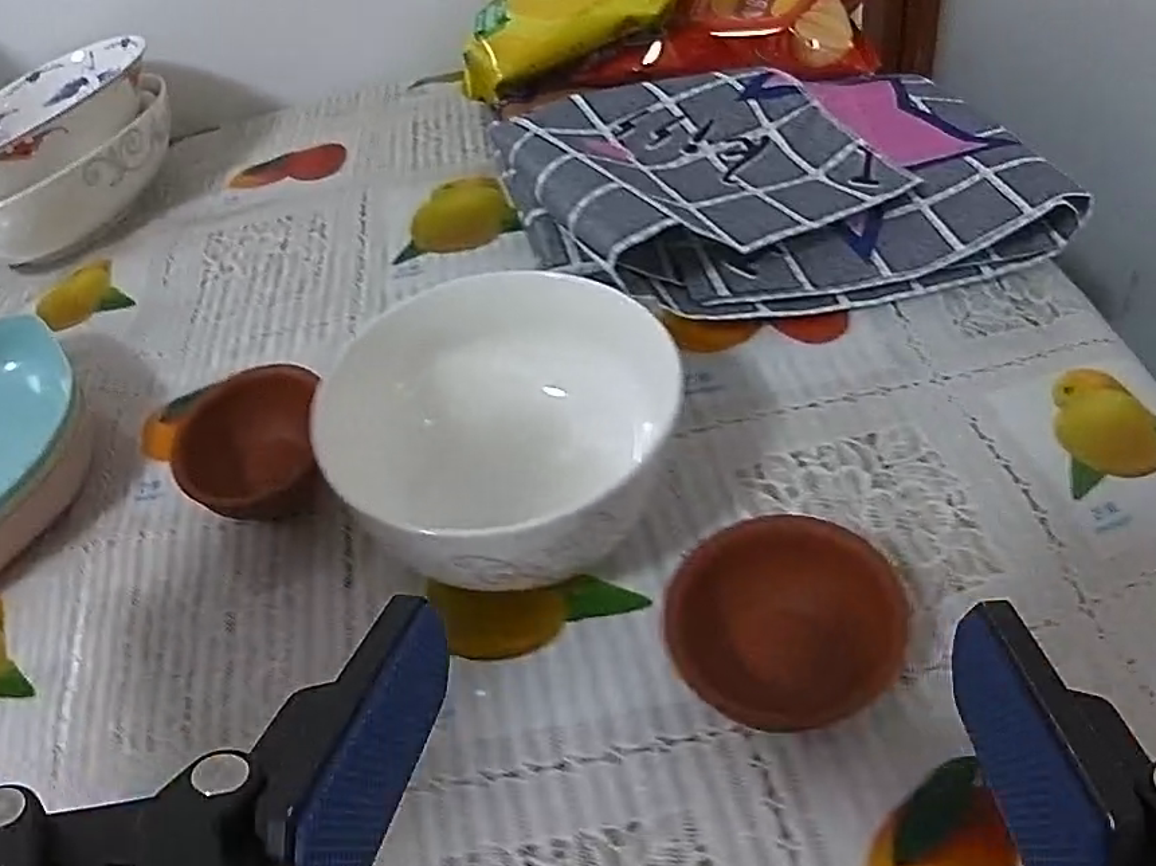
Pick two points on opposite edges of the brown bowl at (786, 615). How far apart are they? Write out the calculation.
Actual size ≈ 7.1 cm
Opposite edges: (663, 622), (908, 622)
Size in the image = 908 - 663 = 245 px
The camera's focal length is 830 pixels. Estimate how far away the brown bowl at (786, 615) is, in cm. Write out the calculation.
Depth = focal length × actual size / size in the image = 830 × 7.1 / 245 = 24.1 cm
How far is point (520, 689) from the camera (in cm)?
24.4
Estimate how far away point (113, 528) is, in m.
0.280
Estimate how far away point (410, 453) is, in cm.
28.7
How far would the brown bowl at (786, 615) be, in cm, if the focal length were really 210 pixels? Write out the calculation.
Depth = focal length × actual size / size in the image = 210 × 7.1 / 245 = 6.1 cm
